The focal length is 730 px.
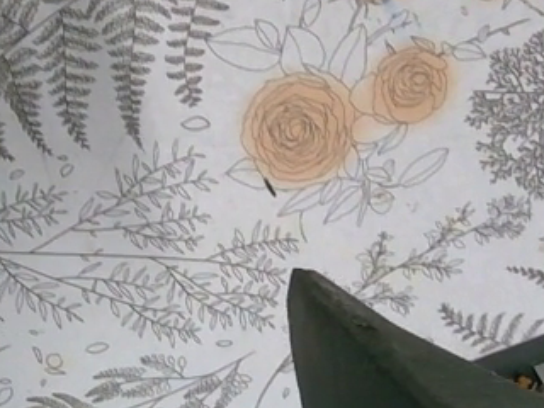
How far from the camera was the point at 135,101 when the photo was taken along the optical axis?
0.238 meters

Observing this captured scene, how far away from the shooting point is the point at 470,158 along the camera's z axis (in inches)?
10.84

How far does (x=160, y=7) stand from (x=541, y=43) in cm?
13.2

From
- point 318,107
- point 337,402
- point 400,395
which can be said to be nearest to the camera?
point 400,395

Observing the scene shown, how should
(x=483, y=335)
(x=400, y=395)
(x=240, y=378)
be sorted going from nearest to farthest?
(x=400, y=395) → (x=240, y=378) → (x=483, y=335)

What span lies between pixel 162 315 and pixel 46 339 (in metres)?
0.043

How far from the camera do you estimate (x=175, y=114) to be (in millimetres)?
244

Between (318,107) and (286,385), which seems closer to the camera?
(318,107)

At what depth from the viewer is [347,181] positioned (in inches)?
10.49

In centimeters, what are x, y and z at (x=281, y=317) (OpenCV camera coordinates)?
(0.2, 4.2, 27.7)

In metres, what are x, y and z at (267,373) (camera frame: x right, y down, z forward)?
(-0.003, 0.064, 0.283)

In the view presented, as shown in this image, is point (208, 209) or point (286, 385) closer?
point (208, 209)

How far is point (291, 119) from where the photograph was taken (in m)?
0.254

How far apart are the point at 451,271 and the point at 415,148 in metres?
0.051

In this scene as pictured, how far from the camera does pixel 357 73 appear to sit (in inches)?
10.05

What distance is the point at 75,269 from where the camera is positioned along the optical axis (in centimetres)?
25.1

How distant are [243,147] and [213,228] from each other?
0.031 m

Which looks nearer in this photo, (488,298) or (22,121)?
(22,121)

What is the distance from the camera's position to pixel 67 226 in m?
0.246

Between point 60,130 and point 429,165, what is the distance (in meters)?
0.131

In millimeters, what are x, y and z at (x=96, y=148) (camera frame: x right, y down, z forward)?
(-59, -19, 240)

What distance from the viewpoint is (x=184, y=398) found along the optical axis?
277 millimetres

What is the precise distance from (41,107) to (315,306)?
0.139 m
